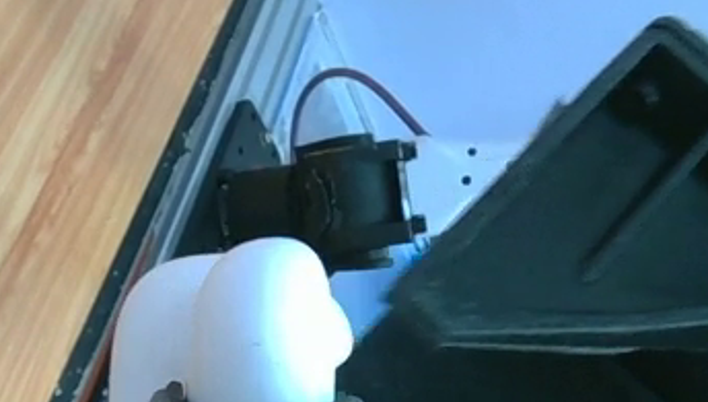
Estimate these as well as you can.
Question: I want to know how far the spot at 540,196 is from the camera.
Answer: 6.9 inches from the camera.

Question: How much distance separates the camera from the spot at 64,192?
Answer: I'd say 19.5 inches.

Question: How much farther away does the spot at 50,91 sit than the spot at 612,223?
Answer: Around 12.5 inches, I think.

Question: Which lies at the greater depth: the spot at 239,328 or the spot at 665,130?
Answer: The spot at 665,130, I'd say.

